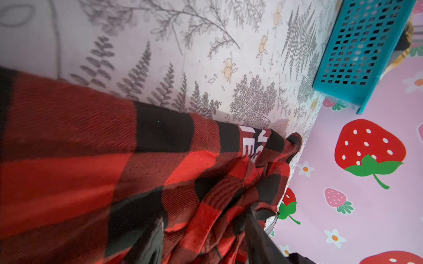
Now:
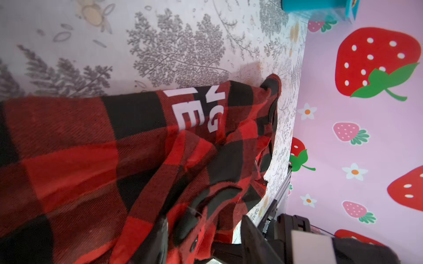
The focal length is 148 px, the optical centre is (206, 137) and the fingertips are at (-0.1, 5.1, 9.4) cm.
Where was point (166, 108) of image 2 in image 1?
[240, 139]
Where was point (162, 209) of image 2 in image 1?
[227, 205]
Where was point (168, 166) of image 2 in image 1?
[233, 178]
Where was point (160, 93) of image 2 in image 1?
[239, 127]
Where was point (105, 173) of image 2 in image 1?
[197, 171]
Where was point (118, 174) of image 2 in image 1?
[200, 175]
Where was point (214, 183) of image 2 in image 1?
[260, 200]
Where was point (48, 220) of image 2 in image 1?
[162, 191]
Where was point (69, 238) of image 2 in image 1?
[173, 209]
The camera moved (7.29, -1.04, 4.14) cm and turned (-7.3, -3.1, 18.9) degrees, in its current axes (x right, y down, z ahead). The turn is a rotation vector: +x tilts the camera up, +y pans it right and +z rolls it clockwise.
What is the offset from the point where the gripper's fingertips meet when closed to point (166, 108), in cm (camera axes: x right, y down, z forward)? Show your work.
Match in image 1: (240, 139)
Lens distortion: small
Without the rotation = (240, 139) rotated by (7.3, 3.1, -18.9) degrees = (244, 108)
Parallax in x = 244 − 166 = 78 px
Pixels from centre = 244 − 206 = 38 px
Depth = (focal length × move right − pixels from centre × move ahead) / parallax = (148 × 7.29 − 38 × 4.14) / 78 = (1078.92 − 157.32) / 78 = 921.6 / 78 = 11.8 cm
Right of the camera = (x − centre x) × depth / focal length = (166 − 206) × 11.8 / 148 = -3.2 cm
Down from the camera = (y − centre y) × depth / focal length = (108 − 137) × 11.8 / 148 = -2.3 cm
From the fingertips = (right, down, depth) − fingertips = (-3.2, -2.3, 11.8) − (-0.1, 5.1, 9.4) = (-3.1, -7.4, 2.4) cm
If I closed now, would that point be between the fingertips? no
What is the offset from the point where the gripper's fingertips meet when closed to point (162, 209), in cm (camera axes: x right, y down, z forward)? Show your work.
Match in image 1: (227, 205)
Lens distortion: small
Without the rotation = (227, 205) rotated by (7.3, 3.1, -18.9) degrees = (251, 173)
Parallax in x = 251 − 162 = 89 px
Pixels from centre = 251 − 206 = 45 px
Depth = (focal length × move right − pixels from centre × move ahead) / parallax = (148 × 7.29 − 45 × 4.14) / 89 = (1078.92 − 186.3) / 89 = 892.62 / 89 = 10.0 cm
Right of the camera ≈ -3.0 cm
Down from the camera ≈ 4.5 cm
From the fingertips = (right, down, depth) − fingertips = (-3.0, 4.5, 10.0) − (-0.1, 5.1, 9.4) = (-2.9, -0.6, 0.6) cm
If I closed now, would that point be between the fingertips? maybe
